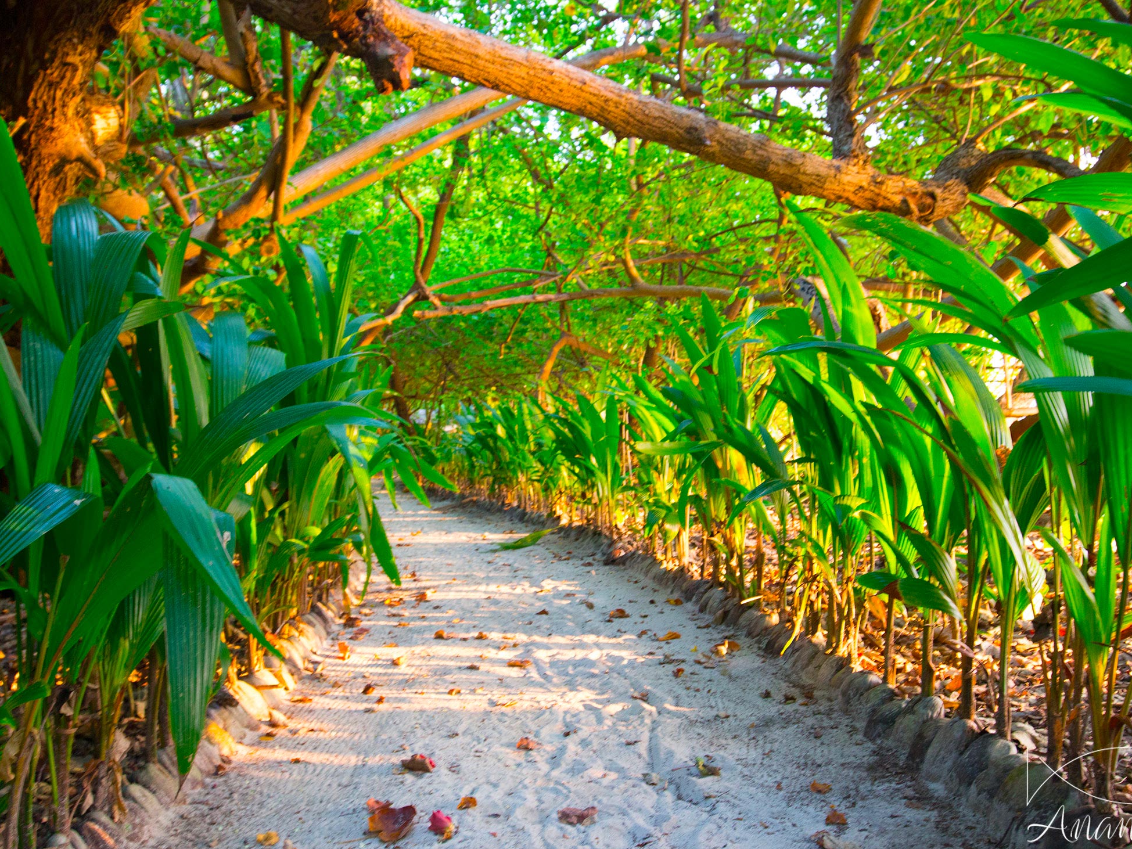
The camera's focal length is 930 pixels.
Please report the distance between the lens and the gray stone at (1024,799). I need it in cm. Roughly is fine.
191 cm, roughly.
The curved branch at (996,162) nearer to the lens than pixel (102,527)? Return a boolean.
False
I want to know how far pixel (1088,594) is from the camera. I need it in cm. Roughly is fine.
The camera is 181 cm from pixel (1088,594).
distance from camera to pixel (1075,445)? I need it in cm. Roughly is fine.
Roughly 183 cm.
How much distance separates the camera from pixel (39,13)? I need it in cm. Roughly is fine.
It's about 277 cm away.
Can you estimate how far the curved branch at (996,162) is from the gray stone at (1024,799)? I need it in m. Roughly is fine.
I get 2.41 m.
